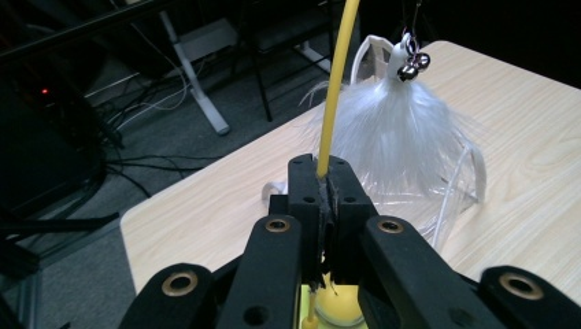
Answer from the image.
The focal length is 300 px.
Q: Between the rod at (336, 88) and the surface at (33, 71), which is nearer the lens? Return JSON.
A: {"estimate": "rod at (336, 88)"}
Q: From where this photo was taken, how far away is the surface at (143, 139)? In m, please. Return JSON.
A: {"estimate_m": 1.73}
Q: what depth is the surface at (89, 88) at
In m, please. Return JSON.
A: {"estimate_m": 2.03}
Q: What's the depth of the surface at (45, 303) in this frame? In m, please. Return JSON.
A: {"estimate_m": 1.13}
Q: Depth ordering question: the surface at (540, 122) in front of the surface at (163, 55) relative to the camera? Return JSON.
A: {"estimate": true}
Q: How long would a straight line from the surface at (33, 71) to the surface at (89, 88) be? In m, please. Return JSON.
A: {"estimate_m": 0.62}
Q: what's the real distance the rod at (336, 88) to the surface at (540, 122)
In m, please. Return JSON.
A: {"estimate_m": 0.58}
